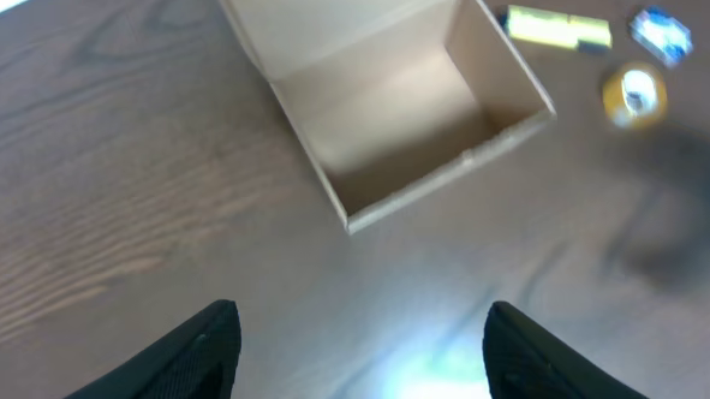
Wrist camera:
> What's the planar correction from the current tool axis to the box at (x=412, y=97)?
Right: 0.059 m / down: 0.031 m
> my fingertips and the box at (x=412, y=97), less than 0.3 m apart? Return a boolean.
False
